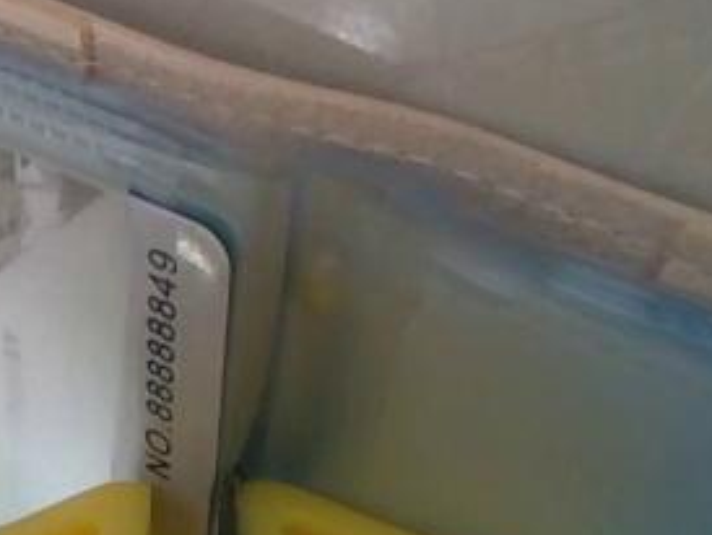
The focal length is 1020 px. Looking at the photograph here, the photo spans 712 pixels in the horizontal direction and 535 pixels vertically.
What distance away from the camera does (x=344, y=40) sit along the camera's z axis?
2.84 inches

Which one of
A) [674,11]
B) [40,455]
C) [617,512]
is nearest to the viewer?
[674,11]

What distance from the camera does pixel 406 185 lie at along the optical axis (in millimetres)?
76

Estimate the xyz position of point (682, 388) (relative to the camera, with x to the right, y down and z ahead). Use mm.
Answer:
(22, 8, 76)

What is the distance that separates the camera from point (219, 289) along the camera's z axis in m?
0.083

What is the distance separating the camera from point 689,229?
0.229 feet

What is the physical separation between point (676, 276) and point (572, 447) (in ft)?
0.058

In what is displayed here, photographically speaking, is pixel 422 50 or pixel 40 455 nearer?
pixel 422 50

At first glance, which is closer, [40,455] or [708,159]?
[708,159]

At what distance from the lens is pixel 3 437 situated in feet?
0.358

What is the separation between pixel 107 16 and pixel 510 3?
3.3 centimetres

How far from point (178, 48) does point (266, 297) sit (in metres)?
0.022

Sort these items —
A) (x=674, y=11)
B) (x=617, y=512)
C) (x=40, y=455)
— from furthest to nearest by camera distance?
(x=40, y=455), (x=617, y=512), (x=674, y=11)

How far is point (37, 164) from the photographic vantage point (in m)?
0.087

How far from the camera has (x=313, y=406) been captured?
94 mm

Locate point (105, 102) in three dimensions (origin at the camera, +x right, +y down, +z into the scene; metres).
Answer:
(-0.021, -0.014, 0.082)

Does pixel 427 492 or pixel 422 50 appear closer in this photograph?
pixel 422 50

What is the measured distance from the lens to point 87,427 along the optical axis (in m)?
0.101

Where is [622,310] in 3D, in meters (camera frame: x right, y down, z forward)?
(0.018, 0.003, 0.075)

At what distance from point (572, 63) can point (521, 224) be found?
0.042 ft

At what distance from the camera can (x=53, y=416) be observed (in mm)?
103

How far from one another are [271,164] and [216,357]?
0.018 metres
